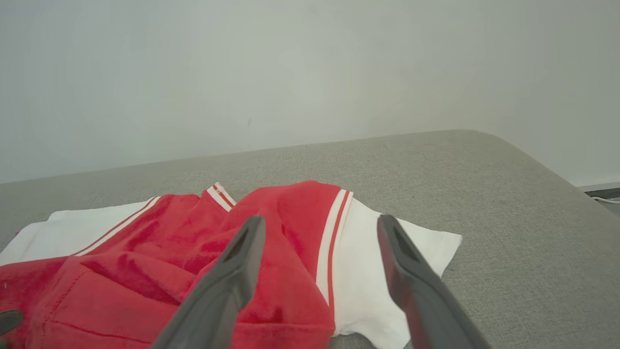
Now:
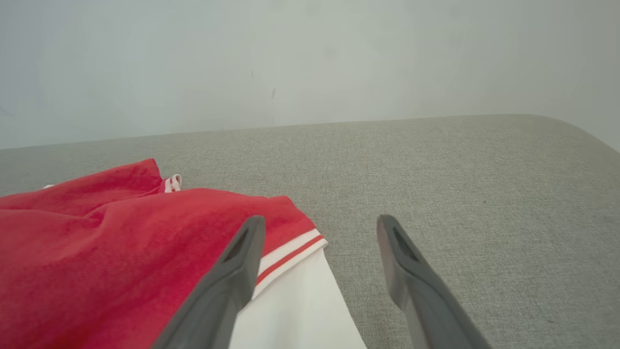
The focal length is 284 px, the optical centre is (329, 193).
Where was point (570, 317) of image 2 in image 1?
[464, 266]
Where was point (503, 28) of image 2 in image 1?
[435, 61]
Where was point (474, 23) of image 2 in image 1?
[411, 59]
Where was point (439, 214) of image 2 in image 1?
[379, 207]
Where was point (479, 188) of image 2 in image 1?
[411, 187]
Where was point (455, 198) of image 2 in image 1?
[392, 196]
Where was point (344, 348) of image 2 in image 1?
hidden
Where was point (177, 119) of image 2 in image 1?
[161, 150]
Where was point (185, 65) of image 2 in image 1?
[169, 102]
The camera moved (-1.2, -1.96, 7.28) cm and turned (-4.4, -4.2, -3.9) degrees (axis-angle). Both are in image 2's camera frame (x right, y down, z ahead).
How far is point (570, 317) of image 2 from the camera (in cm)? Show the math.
Match in image 1: (464, 266)
Lens distortion: too large to triangulate
Depth ≈ 15.6 cm
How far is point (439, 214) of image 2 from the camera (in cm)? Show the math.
Match in image 1: (379, 207)
Lens distortion: small
Without the rotation = (379, 207) rotated by (4.4, 4.2, 3.9) degrees = (400, 189)
Shift in x = 400 − 439 = -39 px
Pixels from centre = 400 − 329 = 71 px
Depth = (focal length × move right − pixels from centre × move ahead) ÷ shift = (284 × (-1.2) − 71 × 7.28) ÷ (-39) = (-340.8 − 516.88) ÷ (-39) = -857.68 ÷ (-39) = 22.0 cm
